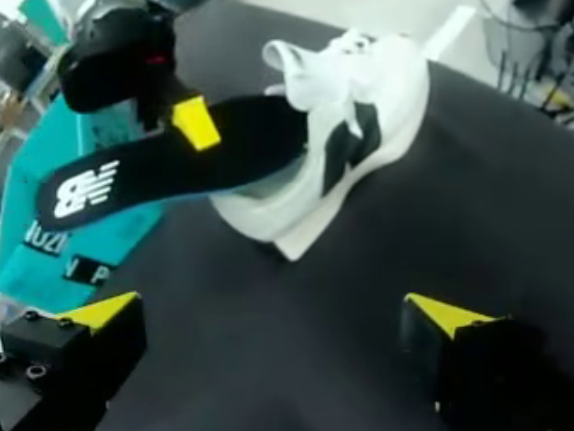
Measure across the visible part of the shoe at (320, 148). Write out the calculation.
Physical span ≈ 24.5 cm
Opposite edges: (283, 253), (361, 34)
Apparent span = sqrt((361 - 283)^2 + (253 - 34)^2) = 232 px
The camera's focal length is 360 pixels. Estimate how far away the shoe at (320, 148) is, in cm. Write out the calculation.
Distance from the camera = focal length * physical span / apparent span = 360 * 24.5 / 232 = 38.0 cm
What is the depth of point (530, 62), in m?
0.857
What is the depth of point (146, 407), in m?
0.357
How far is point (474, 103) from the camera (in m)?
0.349
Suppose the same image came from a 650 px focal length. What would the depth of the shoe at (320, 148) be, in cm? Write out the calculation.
Distance from the camera = focal length * physical span / apparent span = 650 * 24.5 / 232 = 68.6 cm
